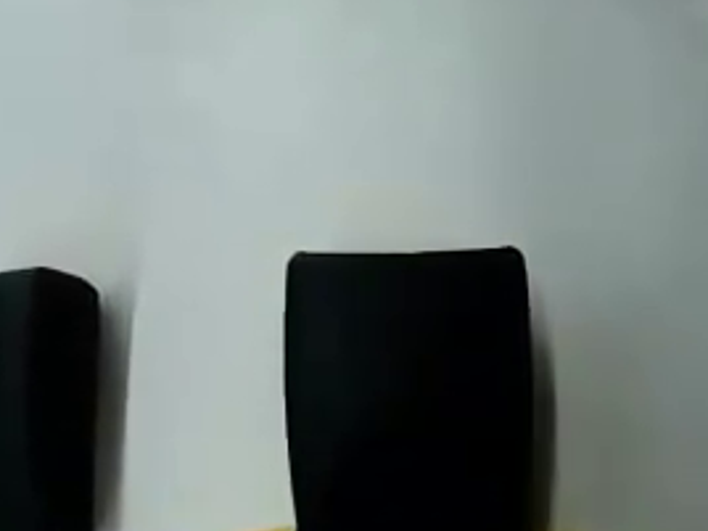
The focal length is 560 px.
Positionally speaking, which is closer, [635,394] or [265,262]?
[635,394]

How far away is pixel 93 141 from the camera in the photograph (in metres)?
0.164

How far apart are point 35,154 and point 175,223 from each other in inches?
2.61

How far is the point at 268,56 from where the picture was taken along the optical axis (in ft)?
0.539

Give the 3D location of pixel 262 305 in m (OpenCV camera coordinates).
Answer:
(-0.023, 0.010, 0.142)

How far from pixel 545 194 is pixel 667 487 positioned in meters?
0.083

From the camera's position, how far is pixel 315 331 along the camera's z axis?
0.340 feet

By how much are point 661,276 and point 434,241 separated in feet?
0.201

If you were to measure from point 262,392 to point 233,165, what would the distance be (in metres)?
0.064

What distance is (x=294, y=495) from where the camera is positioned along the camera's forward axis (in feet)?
0.327

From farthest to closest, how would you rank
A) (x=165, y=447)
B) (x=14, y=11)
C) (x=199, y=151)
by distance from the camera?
(x=14, y=11) → (x=199, y=151) → (x=165, y=447)

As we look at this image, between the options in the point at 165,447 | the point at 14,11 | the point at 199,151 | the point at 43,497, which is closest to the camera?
the point at 43,497

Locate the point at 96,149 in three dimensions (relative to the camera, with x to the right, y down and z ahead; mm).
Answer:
(-83, -37, 163)

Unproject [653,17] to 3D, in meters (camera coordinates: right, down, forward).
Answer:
(0.098, -0.084, 0.154)

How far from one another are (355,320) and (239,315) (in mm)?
50

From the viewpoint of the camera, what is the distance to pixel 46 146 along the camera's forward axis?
16.7cm

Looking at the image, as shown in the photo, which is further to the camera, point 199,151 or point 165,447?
point 199,151

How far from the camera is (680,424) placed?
0.392 ft

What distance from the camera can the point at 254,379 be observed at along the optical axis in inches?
5.38

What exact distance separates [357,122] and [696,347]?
4.36 inches

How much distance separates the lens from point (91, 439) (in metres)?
0.132

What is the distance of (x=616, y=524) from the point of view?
4.53 inches

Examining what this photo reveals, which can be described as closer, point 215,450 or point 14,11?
point 215,450
